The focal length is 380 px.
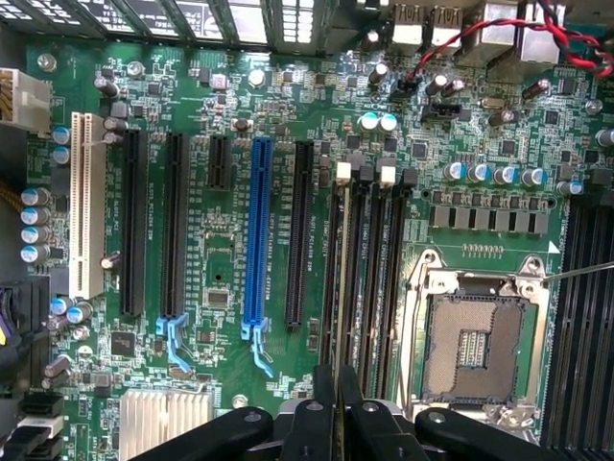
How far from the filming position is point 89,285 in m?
0.179

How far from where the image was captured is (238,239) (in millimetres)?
194

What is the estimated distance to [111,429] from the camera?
0.657ft

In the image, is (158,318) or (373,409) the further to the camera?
(158,318)

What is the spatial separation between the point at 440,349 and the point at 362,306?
0.160ft

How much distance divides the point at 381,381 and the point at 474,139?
0.136 meters

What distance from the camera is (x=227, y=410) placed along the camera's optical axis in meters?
0.202

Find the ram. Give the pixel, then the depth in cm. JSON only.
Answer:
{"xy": [335, 327], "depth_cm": 19.8}

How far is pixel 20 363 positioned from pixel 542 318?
0.245 meters

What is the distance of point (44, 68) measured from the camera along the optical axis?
0.596 feet

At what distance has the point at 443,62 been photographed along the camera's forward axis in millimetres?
188

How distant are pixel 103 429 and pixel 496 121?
0.261m

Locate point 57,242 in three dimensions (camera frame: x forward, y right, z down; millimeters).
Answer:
(190, -127, 4)

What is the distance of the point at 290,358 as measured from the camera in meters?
0.201

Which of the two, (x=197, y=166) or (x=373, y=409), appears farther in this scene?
(x=197, y=166)

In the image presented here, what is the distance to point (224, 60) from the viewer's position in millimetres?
186

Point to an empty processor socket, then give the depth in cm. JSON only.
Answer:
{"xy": [475, 351], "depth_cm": 20.2}

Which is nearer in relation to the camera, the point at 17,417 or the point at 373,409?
the point at 373,409

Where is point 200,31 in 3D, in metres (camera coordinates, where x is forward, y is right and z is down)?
(0.183, -0.052, -0.100)
